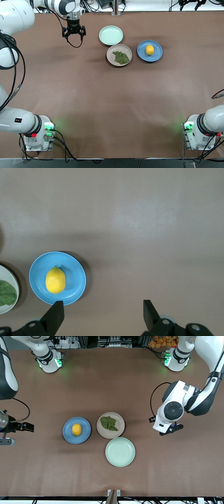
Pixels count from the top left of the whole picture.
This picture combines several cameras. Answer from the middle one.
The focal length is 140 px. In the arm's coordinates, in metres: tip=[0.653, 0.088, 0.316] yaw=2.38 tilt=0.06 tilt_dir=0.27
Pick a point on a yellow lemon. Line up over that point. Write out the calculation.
Yellow lemon: pixel (55, 280)
Going straight down, the gripper lands at: (111, 254)
Offset right in the image ~ -0.177 m
Offset up in the image ~ -0.069 m
Image right, in the arm's axes = (cos(yaw), sin(yaw)) = (cos(2.38), sin(2.38)) = (-0.724, 0.690)
Image up, in the arm's axes = (-sin(yaw), cos(yaw)) = (-0.690, -0.724)
Move = offset right * image right + offset up * image up = -0.177 * (-0.724, 0.690) + (-0.069) * (-0.690, -0.724) = (0.176, -0.072) m
Target = tip + move = (0.653, 0.088) + (0.176, -0.072) = (0.829, 0.016) m
Distance to move = sqrt(0.176**2 + (-0.072)**2) = 0.190 m
Lined up to begin with (within 0.02 m)? 0.190 >= 0.02, so no
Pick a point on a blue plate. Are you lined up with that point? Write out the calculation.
Blue plate: pixel (75, 272)
Going straight down, the gripper lands at: (111, 254)
Offset right in the image ~ -0.128 m
Offset up in the image ~ -0.060 m
Image right, in the arm's axes = (cos(yaw), sin(yaw)) = (cos(2.38), sin(2.38)) = (-0.724, 0.690)
Image up, in the arm's axes = (-sin(yaw), cos(yaw)) = (-0.690, -0.724)
Move = offset right * image right + offset up * image up = -0.128 * (-0.724, 0.690) + (-0.060) * (-0.690, -0.724) = (0.134, -0.045) m
Target = tip + move = (0.653, 0.088) + (0.134, -0.045) = (0.787, 0.043) m
Distance to move = sqrt(0.134**2 + (-0.045)**2) = 0.141 m
Lined up (within 0.02 m)? 0.141 >= 0.02, so no
